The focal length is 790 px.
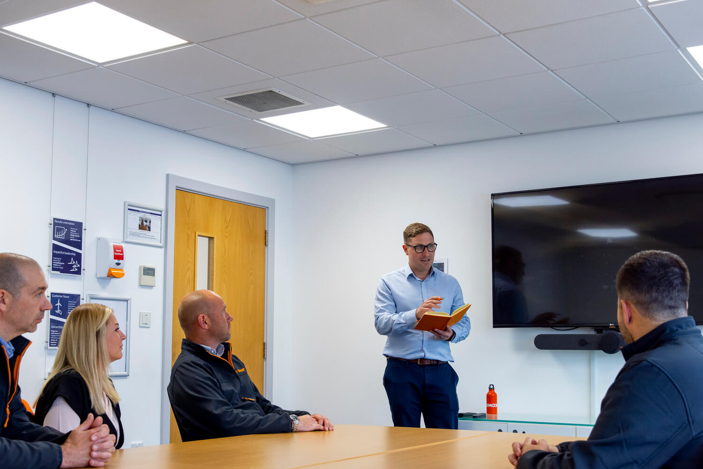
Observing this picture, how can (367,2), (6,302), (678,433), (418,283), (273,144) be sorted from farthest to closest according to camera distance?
(273,144)
(418,283)
(367,2)
(6,302)
(678,433)

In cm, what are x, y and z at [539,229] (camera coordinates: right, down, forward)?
(129, -3, 549)

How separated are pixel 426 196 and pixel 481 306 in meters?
0.95

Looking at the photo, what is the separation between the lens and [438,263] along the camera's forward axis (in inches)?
232

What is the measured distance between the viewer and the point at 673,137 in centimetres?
520

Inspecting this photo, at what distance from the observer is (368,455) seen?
8.08 ft

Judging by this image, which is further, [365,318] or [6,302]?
[365,318]

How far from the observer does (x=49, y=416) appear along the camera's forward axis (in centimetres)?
268

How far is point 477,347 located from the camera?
5728 millimetres

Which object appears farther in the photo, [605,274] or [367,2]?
[605,274]

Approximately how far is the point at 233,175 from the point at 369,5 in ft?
9.25

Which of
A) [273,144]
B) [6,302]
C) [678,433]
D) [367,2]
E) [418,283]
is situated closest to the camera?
[678,433]

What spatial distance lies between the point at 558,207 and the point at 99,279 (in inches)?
121

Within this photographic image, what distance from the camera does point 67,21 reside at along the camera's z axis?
3681 mm

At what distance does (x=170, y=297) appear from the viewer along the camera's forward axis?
5.37m

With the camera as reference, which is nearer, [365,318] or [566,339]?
[566,339]

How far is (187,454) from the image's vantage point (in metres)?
2.40

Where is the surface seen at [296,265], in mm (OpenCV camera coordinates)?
(-463, 261, 6629)

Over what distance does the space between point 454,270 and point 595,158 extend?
1.27m

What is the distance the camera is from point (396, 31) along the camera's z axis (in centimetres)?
374

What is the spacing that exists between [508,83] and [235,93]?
5.21 feet

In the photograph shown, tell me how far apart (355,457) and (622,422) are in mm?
886

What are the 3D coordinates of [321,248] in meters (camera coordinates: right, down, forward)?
(-0.25, 0.12, 6.49)
